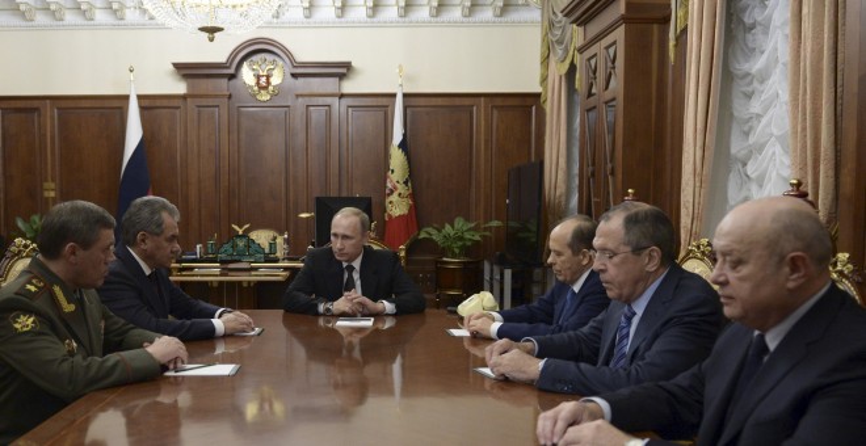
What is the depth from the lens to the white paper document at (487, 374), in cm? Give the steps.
Edges: (476, 367), (503, 379)
Real size across the view ≈ 10.3 cm
Size in the image = sqrt((503 - 476)^2 + (379 - 367)^2) = 30 px
Focal length ≈ 790 px
Depth = focal length * real size / size in the image = 790 * 10.3 / 30 = 271.2 cm
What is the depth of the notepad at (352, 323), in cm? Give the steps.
Edges: (335, 322), (374, 322)
Real size across the view ≈ 19.3 cm
Size in the image = 374 - 335 = 39 px
Depth = focal length * real size / size in the image = 790 * 19.3 / 39 = 390.9 cm
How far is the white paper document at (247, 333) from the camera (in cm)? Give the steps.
Edges: (234, 333), (264, 330)
Real size across the view ≈ 13.6 cm
Size in the image = sqrt((264 - 234)^2 + (333 - 330)^2) = 30 px
Depth = focal length * real size / size in the image = 790 * 13.6 / 30 = 358.1 cm
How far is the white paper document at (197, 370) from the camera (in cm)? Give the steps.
Edges: (166, 371), (238, 370)
Real size across the view ≈ 25.0 cm
Size in the image = sqrt((238 - 166)^2 + (371 - 370)^2) = 72 px
Depth = focal length * real size / size in the image = 790 * 25.0 / 72 = 274.3 cm
